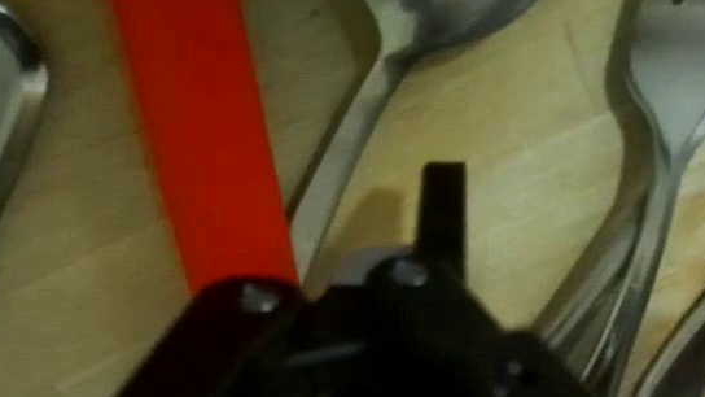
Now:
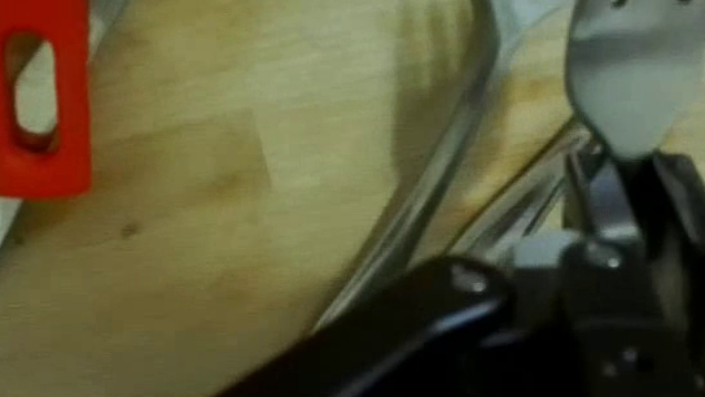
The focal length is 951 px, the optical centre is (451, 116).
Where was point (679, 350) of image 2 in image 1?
on the gripper
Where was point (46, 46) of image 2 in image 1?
hidden
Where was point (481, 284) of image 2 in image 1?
on the gripper
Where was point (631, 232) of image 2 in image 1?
on the gripper
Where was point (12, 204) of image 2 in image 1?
out of view
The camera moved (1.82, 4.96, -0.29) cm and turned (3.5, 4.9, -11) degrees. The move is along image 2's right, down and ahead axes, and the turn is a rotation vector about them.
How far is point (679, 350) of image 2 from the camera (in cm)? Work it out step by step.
In image 1: it moves with the camera, so can't triangulate
Depth ≈ 10.1 cm
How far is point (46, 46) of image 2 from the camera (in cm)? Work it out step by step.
In image 1: hidden, so can't triangulate
Depth ≈ 18.2 cm
